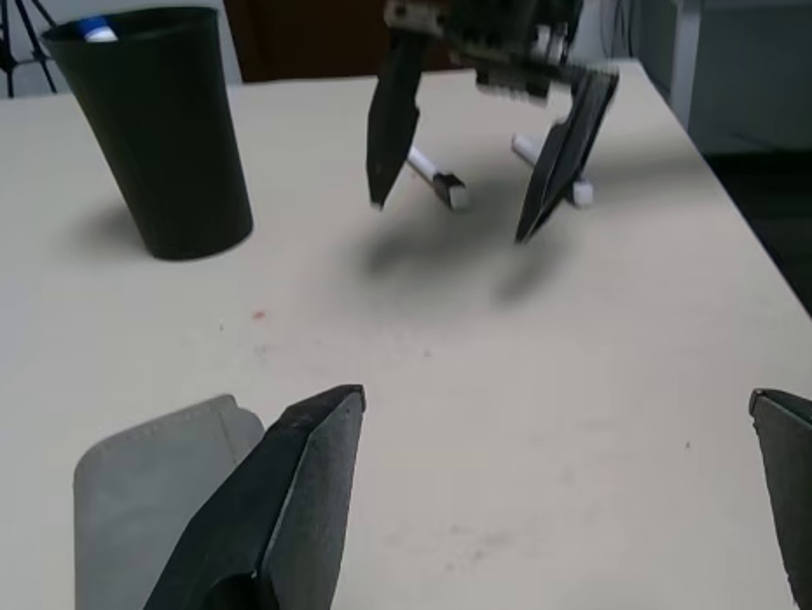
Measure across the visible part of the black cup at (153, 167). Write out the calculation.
Physical span ≈ 13.2 cm
Edge pixels: (128, 13), (169, 259)
Span in pixels = √((169 - 128)² + (259 - 13)²) = 249 px
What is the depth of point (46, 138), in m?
0.57
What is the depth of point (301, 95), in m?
0.62
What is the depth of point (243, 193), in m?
0.38
